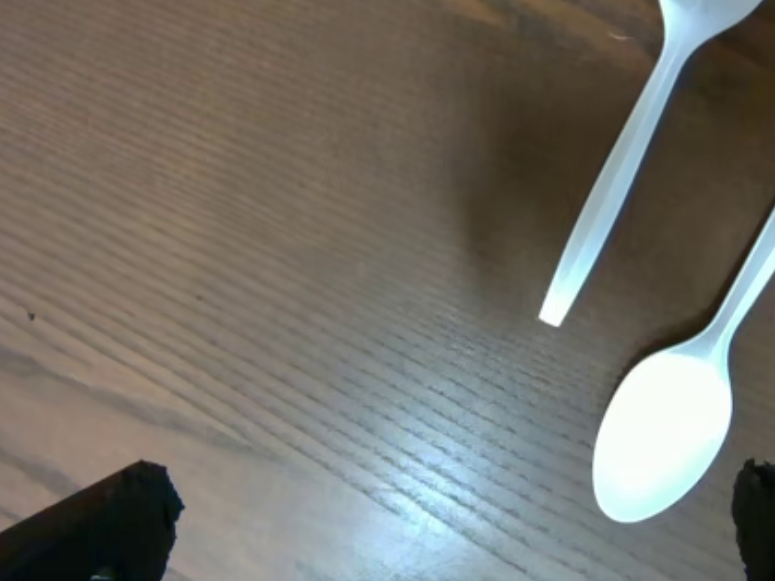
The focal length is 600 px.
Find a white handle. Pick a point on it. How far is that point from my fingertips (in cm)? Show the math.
Where the fingertips would meet: at (441, 497), depth ≈ 9.5 cm
White handle: at (617, 176), depth ≈ 20.6 cm
Forward = object depth − fingertip depth = 20.6 − 9.5 = 11.1 cm
Right of the fingertips ≈ 5.9 cm
Down from the fingertips ≈ -7.1 cm
Straight-line distance = √(forward² + right² + down²) = √(11.1² + 5.9² + (-7.1)²) = 14.4 cm
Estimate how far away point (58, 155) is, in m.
0.246
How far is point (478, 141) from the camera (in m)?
0.215
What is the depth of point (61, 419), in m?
0.249
